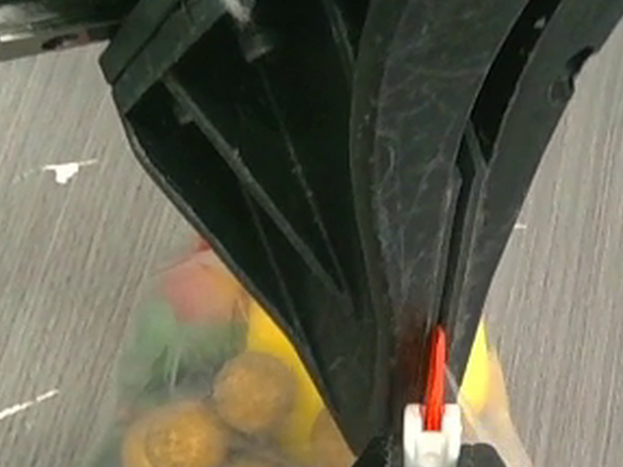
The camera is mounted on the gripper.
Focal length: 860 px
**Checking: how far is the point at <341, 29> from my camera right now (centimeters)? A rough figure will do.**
Approx. 11 centimeters

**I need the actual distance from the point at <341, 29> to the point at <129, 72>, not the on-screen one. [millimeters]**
Approx. 48 millimeters

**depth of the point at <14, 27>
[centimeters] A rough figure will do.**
Approx. 14 centimeters

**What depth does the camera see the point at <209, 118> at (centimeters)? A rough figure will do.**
Approx. 14 centimeters

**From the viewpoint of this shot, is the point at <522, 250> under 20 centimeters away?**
No

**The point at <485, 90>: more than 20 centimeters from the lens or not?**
No

